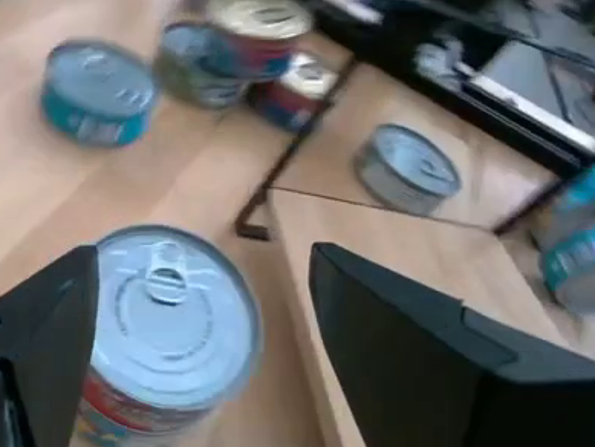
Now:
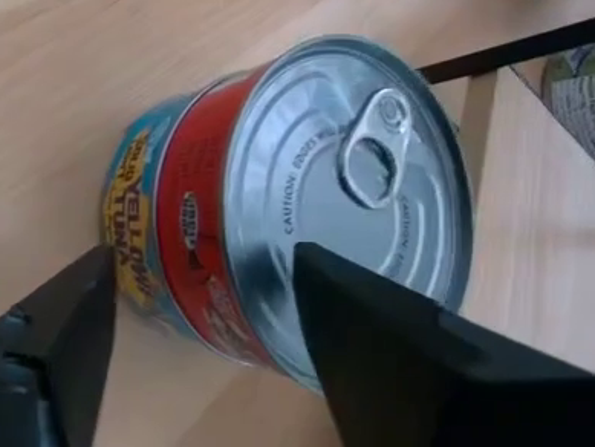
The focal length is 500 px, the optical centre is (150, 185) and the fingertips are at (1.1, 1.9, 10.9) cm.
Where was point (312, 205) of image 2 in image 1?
[136, 316]
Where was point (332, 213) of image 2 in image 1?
[152, 315]
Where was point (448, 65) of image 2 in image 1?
[251, 203]
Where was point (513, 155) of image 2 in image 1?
[310, 233]
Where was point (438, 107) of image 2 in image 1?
[200, 239]
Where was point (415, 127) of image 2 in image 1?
[189, 253]
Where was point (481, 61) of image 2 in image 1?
[261, 193]
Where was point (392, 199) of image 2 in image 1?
[189, 294]
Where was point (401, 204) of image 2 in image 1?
[198, 294]
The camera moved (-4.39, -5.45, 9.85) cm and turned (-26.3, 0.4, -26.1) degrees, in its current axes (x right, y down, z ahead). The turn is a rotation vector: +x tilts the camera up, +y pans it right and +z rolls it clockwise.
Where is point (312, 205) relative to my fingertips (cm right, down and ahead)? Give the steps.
Match in image 1: (136, 316)
Lens distortion: small
With the camera's turn undone = (136, 316) rotated by (26.3, -0.4, 26.1) degrees = (129, 70)
Shift in x = 129 - 312 = -183 px
Pixels from centre = 129 - 150 = -21 px
Depth = (focal length · move right - pixels from centre · move ahead) / shift = (500 · (-4.39) - (-21) · 9.85) / (-183) = (-2195 - (-206.85)) / (-183) = -1988.15 / (-183) = 10.9 cm
Right of the camera = (x - centre x) · depth / focal length = (312 - 150) · 10.9 / 500 = 3.5 cm
Down from the camera = (y - centre y) · depth / focal length = (205 - 185) · 10.9 / 500 = 0.4 cm
Offset = (right, down, depth) - fingertips = (3.5, 0.4, 10.9) - (1.1, 1.9, 10.9) = (2.4, -1.5, 0.0) cm
Between the fingers? maybe
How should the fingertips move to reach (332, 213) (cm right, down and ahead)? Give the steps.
Match in image 1: (152, 315)
Lens distortion: small
With the camera's turn undone = (152, 315) rotated by (26.3, -0.4, 26.1) degrees = (144, 76)
Shift in x = 144 - 332 = -188 px
Pixels from centre = 144 - 150 = -6 px
Depth = (focal length · move right - pixels from centre · move ahead) / shift = (500 · (-4.39) - (-6) · 9.85) / (-188) = (-2195 - (-59.1)) / (-188) = -2135.9 / (-188) = 11.4 cm
Right of the camera = (x - centre x) · depth / focal length = (332 - 150) · 11.4 / 500 = 4.1 cm
Down from the camera = (y - centre y) · depth / focal length = (213 - 185) · 11.4 / 500 = 0.6 cm
Offset = (right, down, depth) - fingertips = (4.1, 0.6, 11.4) - (1.1, 1.9, 10.9) = (3.0, -1.3, 0.5) cm
Between the fingers? maybe
